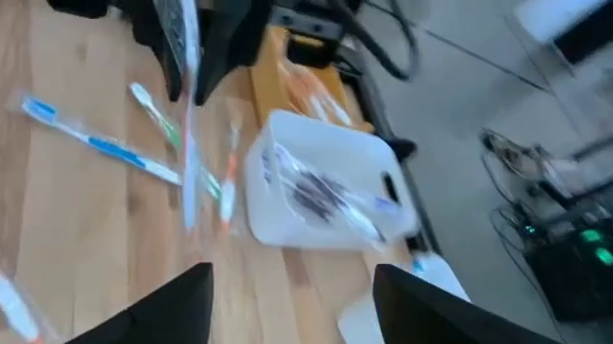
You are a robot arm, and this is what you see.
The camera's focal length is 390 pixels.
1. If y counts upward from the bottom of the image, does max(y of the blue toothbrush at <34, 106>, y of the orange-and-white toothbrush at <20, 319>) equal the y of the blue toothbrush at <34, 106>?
Yes.
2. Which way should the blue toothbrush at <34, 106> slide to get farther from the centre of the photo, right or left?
Left.
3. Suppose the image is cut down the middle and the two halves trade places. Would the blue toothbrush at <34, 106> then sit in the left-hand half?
No.
